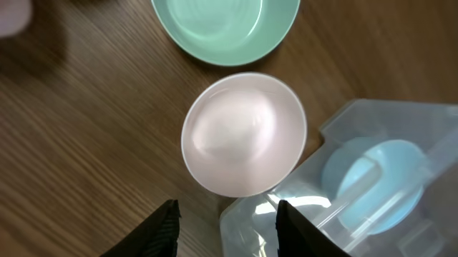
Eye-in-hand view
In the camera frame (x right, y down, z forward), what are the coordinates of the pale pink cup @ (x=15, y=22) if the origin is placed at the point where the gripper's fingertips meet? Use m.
(-0.172, -0.120, 0.091)

